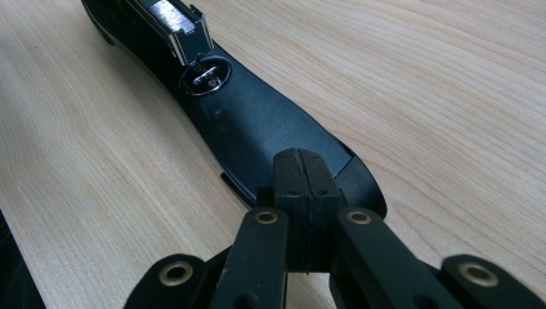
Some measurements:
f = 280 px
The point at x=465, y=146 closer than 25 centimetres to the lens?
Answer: yes
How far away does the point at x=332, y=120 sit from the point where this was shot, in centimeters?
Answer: about 14.5 centimetres
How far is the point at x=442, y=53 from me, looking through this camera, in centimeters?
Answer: about 16.1 centimetres
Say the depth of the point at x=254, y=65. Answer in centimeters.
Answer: about 16.7 centimetres
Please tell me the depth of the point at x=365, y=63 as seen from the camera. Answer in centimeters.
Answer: about 16.2 centimetres
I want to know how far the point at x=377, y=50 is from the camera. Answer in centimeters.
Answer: about 16.5 centimetres
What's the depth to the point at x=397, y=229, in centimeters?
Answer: about 11.7 centimetres
